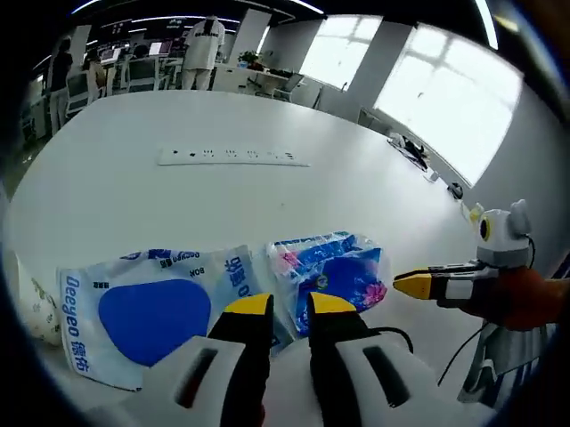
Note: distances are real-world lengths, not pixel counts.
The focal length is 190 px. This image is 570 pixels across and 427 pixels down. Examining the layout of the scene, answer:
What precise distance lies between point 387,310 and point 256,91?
3.94 m

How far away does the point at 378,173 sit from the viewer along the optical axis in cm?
53.1

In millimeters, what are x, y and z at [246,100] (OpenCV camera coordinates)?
(-179, -455, 650)

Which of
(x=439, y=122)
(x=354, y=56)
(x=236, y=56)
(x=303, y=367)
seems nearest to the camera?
(x=303, y=367)

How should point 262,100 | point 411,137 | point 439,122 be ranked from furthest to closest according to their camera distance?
point 411,137, point 439,122, point 262,100

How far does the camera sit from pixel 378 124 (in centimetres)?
199.9

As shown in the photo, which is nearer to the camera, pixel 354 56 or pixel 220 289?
pixel 220 289

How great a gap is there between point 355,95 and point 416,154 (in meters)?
1.91

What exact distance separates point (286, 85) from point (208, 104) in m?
2.74

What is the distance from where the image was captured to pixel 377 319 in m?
0.18

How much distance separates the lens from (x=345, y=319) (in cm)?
7.2

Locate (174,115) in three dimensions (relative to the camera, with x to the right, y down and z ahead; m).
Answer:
(-0.306, -0.256, 0.376)

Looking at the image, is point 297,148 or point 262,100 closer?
point 297,148

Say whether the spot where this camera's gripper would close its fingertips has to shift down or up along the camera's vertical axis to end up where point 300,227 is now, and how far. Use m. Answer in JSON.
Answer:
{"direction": "up", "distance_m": 0.031}

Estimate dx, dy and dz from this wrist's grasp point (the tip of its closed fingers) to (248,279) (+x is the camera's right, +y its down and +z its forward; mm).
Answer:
(-32, 6, 23)

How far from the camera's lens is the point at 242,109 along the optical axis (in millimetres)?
538

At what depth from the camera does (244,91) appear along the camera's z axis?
9.339ft

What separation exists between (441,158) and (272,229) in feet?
7.66

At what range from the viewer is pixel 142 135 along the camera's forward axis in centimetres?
27.5

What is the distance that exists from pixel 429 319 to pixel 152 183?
461mm

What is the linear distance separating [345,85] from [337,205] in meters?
3.23

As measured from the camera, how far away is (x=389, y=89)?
1985 mm

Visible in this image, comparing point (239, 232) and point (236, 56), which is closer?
point (239, 232)

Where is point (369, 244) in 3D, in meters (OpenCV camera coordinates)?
(0.103, 0.042, 0.229)

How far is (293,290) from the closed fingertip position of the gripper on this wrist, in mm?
35

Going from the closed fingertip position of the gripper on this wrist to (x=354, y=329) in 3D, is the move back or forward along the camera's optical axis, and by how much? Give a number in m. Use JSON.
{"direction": "back", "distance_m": 0.060}

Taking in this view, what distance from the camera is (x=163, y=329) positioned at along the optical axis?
0.328 feet
